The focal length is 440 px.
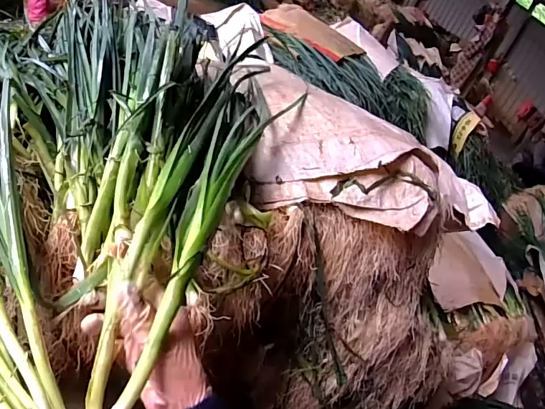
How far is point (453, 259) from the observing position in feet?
5.409

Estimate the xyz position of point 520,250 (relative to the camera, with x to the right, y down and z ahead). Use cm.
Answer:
(174.4, 22.3, 265.9)

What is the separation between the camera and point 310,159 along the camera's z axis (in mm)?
602

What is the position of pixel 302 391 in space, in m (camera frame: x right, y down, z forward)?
(0.055, 0.255, 0.584)

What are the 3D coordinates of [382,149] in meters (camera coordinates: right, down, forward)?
(0.163, -0.080, 0.622)

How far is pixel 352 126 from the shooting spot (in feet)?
2.215

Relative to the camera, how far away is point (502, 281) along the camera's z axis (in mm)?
1944

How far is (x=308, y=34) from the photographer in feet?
6.240

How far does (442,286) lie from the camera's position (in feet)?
5.349

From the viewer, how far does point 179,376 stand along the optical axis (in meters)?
0.306

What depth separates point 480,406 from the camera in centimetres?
131.8

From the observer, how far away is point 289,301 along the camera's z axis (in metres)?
0.565
